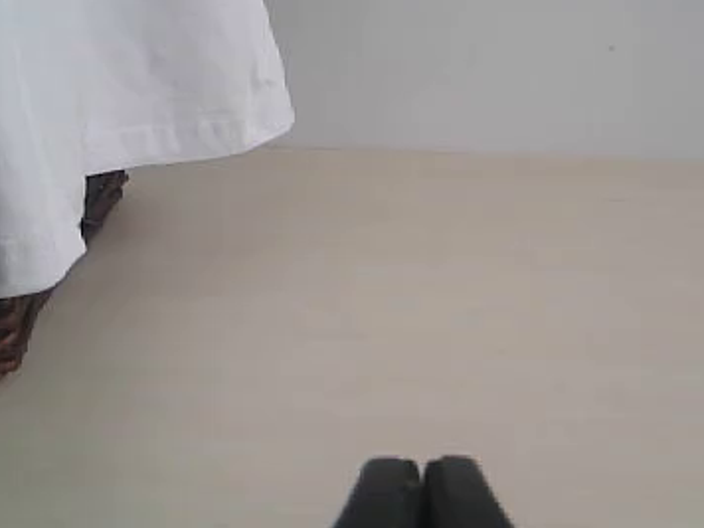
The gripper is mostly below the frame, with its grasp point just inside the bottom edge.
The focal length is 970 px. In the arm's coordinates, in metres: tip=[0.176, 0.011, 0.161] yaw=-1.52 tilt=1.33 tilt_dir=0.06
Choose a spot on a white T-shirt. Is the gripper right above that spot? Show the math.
White T-shirt: pixel (6, 42)
Spot straight below the gripper: below the image
Offset right in the image ≈ -0.135 m
Offset up in the image ≈ 0.232 m
Image right, in the arm's axes = (cos(yaw), sin(yaw)) = (cos(-1.52), sin(-1.52)) = (0.051, -0.999)
Image up, in the arm's axes = (-sin(yaw), cos(yaw)) = (0.999, 0.051)
Move = offset right × image right + offset up × image up = -0.135 × (0.051, -0.999) + 0.232 × (0.999, 0.051) = (0.225, 0.147) m
Target = tip + move = (0.176, 0.011) + (0.225, 0.147) = (0.401, 0.158) m
Length of the move = √(0.225² + 0.147²) = 0.269 m
Lined up (within 0.02 m)? 0.269 ≥ 0.02, so no
